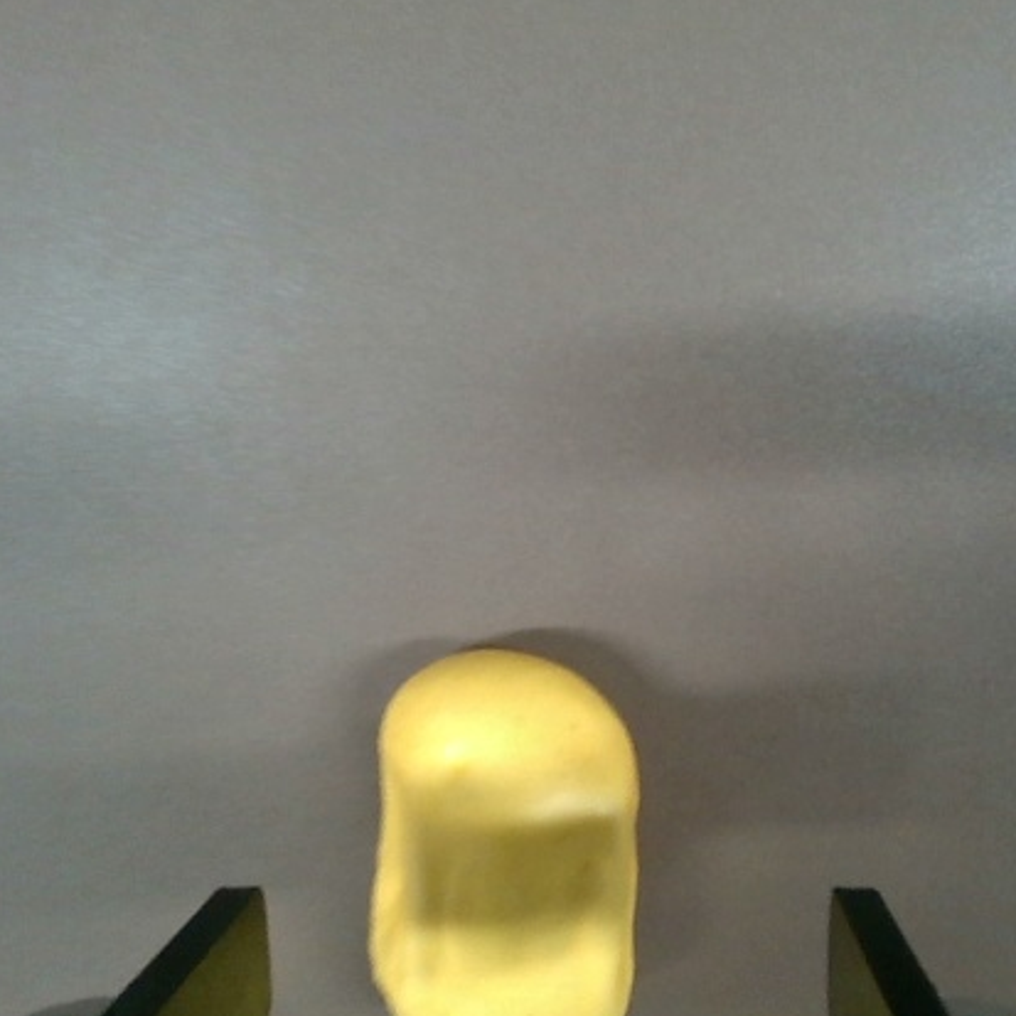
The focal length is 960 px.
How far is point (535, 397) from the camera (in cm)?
20.0
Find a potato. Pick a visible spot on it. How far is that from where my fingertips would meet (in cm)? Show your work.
Where the fingertips would meet: pixel (550, 951), depth ≈ 16.4 cm
Potato: pixel (505, 864), depth ≈ 18.2 cm
Ahead = object depth − fingertip depth = 18.2 − 16.4 = 1.8 cm
Right of the fingertips ≈ -1.0 cm
Down from the fingertips ≈ -1.0 cm
Distance = √(ahead² + right² + down²) = √(1.8² + (-1.0)² + (-1.0)²) = 2.3 cm
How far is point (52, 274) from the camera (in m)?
0.193
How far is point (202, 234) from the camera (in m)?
0.192
